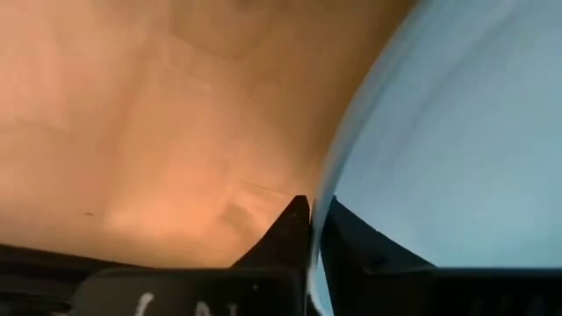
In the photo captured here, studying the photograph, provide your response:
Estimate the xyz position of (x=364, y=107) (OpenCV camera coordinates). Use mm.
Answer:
(29, -19, 102)

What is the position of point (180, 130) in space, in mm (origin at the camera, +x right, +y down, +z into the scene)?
(-36, -11, 100)

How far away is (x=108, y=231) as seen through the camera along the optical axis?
0.13 meters

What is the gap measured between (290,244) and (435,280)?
0.04m

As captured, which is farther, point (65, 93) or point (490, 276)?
point (65, 93)

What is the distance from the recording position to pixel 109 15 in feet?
0.24

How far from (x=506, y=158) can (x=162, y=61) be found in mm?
140

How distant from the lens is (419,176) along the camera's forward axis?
0.401 ft

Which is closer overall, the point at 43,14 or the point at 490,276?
the point at 490,276

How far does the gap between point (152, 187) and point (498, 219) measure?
16.7cm

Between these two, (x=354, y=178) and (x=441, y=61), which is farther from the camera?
(x=354, y=178)

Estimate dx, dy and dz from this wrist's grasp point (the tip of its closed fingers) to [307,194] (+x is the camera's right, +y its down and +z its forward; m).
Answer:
(0.001, -0.004, 0.020)

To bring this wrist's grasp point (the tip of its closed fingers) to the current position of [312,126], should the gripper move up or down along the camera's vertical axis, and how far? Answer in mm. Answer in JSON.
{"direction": "up", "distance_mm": 32}

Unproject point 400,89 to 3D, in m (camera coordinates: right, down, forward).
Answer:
(0.041, -0.025, 0.098)

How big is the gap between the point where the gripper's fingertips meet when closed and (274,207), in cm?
2.8

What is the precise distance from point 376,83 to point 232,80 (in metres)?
0.05

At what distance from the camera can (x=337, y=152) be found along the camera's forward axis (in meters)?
0.11

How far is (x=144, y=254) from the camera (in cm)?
14.7

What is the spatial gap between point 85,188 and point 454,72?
145mm

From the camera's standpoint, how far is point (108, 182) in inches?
4.42

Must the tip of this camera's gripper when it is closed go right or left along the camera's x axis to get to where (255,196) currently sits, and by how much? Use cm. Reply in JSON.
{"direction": "left", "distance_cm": 2.3}

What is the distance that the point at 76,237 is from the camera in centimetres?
13.2

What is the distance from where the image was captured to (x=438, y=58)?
0.09 m

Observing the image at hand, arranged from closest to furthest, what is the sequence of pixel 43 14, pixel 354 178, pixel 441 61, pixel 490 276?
pixel 490 276 < pixel 43 14 < pixel 441 61 < pixel 354 178

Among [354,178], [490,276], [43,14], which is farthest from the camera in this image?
[354,178]

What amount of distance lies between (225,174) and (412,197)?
3.31 inches

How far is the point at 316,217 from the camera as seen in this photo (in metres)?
0.09
